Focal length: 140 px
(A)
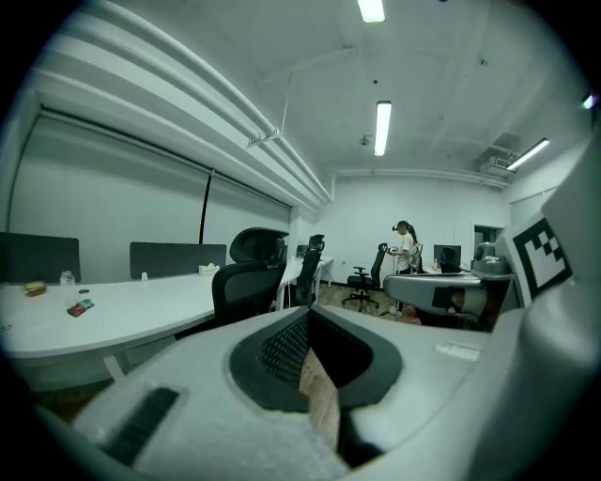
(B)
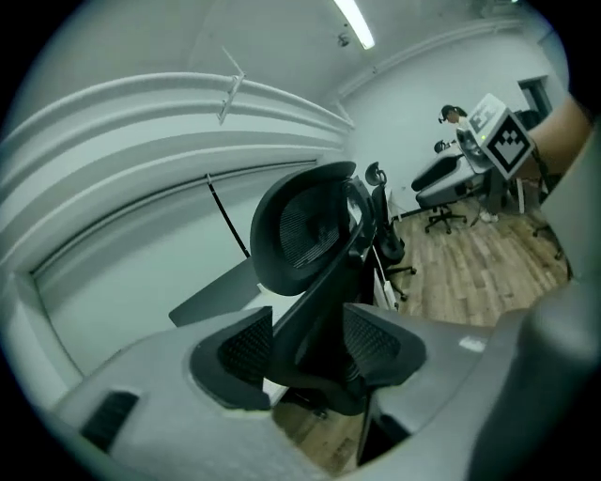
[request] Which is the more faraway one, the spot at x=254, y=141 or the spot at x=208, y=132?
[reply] The spot at x=254, y=141.
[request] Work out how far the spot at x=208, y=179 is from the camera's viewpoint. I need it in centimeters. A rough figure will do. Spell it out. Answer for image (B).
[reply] One hundred two centimetres.
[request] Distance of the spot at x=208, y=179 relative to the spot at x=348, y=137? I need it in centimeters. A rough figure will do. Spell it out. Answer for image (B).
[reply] Two hundred fifty-nine centimetres.
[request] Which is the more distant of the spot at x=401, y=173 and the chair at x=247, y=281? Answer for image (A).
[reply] The spot at x=401, y=173.
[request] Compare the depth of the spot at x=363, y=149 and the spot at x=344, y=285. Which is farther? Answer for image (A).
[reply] The spot at x=344, y=285.
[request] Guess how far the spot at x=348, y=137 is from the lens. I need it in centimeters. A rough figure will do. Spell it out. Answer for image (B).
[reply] Two hundred thirty-three centimetres.
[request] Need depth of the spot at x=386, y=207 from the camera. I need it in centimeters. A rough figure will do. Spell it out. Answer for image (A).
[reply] Two hundred eighty-six centimetres.
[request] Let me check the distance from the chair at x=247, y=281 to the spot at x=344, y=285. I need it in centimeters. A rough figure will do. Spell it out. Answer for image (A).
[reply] Two hundred ninety-three centimetres.
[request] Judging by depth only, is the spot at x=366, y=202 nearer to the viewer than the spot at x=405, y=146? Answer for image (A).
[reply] Nope.
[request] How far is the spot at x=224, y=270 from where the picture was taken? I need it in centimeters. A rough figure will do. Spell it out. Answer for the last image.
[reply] One hundred one centimetres.
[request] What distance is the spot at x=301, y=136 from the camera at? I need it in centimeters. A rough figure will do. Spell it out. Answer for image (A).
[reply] Two hundred thirty-two centimetres.
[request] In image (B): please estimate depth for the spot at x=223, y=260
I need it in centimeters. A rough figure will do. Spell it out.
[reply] One hundred two centimetres.
